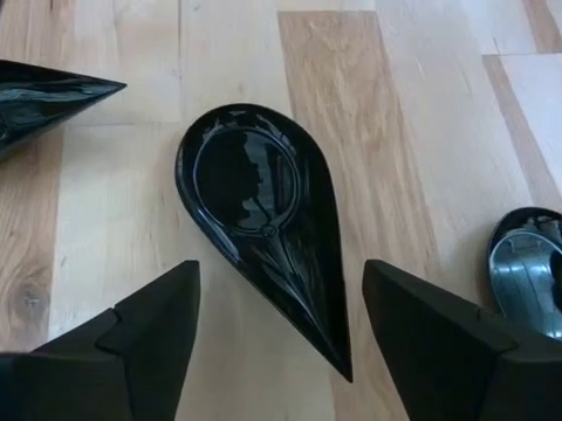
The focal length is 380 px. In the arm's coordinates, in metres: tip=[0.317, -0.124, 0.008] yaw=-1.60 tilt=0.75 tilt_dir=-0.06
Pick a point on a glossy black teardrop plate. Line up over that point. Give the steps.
Glossy black teardrop plate: pixel (265, 216)
Spot straight below the gripper: (284, 280)
Offset right in the image ≈ -0.006 m
Offset up in the image ≈ 0.019 m
Image right, in the arm's axes = (cos(yaw), sin(yaw)) = (cos(-1.60), sin(-1.60)) = (-0.029, -1.000)
Image up, in the arm's axes = (-sin(yaw), cos(yaw)) = (1.000, -0.029)
Move = offset right × image right + offset up × image up = -0.006 × (-0.029, -1.000) + 0.019 × (1.000, -0.029) = (0.019, 0.005) m
New position = tip + move = (0.317, -0.124) + (0.019, 0.005) = (0.336, -0.119) m
Length of the move = √(0.019² + 0.005²) = 0.01965 m
Lined up before the move (within 0.02 m)? 0.01965 < 0.02, so yes
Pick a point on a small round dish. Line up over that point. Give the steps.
Small round dish: pixel (557, 275)
Spot straight below the gripper: (284, 280)
Offset right in the image ≈ 0.096 m
Offset up in the image ≈ 0.006 m
Image right, in the arm's axes = (cos(yaw), sin(yaw)) = (cos(-1.60), sin(-1.60)) = (-0.029, -1.000)
Image up, in the arm's axes = (-sin(yaw), cos(yaw)) = (1.000, -0.029)
Move = offset right × image right + offset up × image up = 0.096 × (-0.029, -1.000) + 0.006 × (1.000, -0.029) = (0.003, -0.096) m
New position = tip + move = (0.317, -0.124) + (0.003, -0.096) = (0.320, -0.220) m
Length of the move = √(0.003² + (-0.096)²) = 0.096 m
Lined up before the move (within 0.02 m)? 0.096 ≥ 0.02, so no
